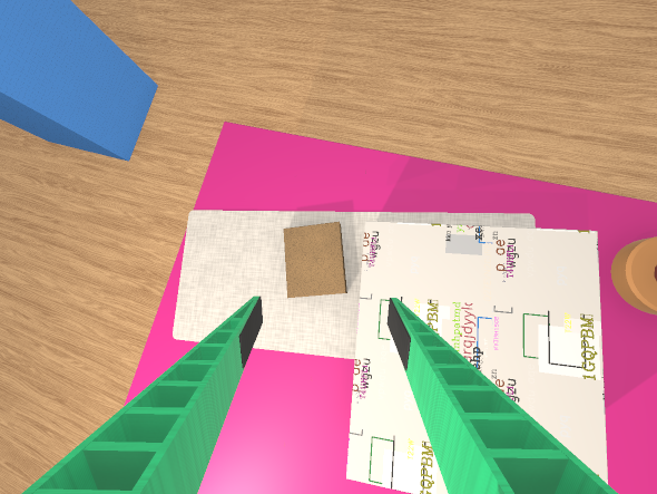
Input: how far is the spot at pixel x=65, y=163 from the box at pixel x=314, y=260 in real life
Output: 176.2 centimetres.
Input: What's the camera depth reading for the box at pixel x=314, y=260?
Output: 36.1 centimetres.
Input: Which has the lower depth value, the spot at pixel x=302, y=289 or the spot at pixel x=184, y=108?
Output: The spot at pixel x=302, y=289.
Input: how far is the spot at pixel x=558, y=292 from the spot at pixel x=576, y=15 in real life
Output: 147.8 centimetres.
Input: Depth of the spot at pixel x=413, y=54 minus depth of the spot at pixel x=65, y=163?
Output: -21.1 centimetres.
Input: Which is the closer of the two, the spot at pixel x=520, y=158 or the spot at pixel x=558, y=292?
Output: The spot at pixel x=558, y=292.
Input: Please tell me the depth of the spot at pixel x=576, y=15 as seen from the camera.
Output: 107.6 centimetres.
